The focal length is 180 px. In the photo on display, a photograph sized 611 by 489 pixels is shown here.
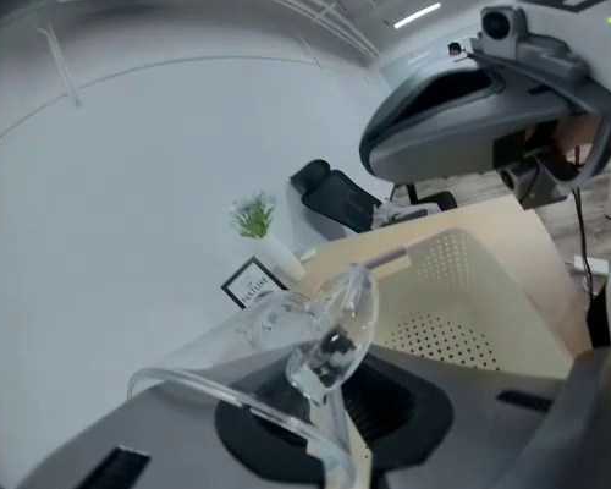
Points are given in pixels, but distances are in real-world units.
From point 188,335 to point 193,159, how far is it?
0.742 metres

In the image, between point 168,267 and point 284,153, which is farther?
point 284,153

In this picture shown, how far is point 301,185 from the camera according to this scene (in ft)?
3.885

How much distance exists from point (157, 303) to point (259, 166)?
82.0 centimetres

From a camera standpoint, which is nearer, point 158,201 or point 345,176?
point 158,201

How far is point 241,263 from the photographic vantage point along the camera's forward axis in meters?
0.815

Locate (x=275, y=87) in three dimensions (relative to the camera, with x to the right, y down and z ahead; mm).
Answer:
(-250, -1205, 1180)

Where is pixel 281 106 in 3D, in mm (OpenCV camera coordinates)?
(-190, -1011, 1189)

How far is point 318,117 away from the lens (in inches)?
58.43

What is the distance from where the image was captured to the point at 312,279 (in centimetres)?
66.2

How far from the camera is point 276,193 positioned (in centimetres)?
103.8

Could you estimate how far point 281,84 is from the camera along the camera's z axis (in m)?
1.234

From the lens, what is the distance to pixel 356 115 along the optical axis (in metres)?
2.103

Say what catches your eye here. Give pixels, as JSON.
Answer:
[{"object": "clear cup", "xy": [297, 338]}]

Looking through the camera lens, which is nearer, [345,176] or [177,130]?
[177,130]

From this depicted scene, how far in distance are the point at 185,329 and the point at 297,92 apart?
1837 mm

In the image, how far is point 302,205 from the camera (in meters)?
1.162

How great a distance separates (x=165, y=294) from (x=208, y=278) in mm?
176
